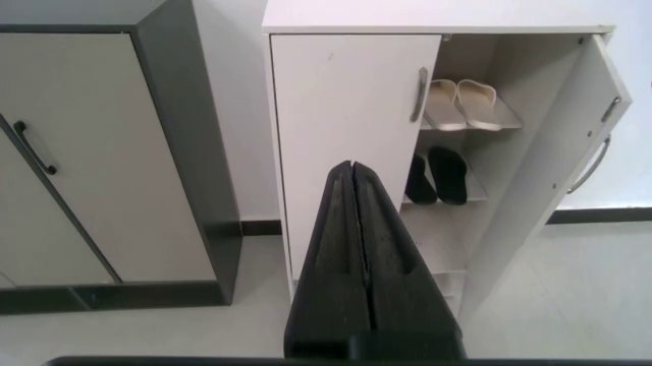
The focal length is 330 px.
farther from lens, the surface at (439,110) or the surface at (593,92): The surface at (439,110)
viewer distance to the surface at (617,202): 1218 millimeters
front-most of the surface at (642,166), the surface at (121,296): The surface at (121,296)
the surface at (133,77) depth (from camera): 502 millimeters
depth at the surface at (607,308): 1009 millimeters
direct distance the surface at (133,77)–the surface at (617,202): 1573 millimeters
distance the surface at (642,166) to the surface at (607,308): 493 millimeters
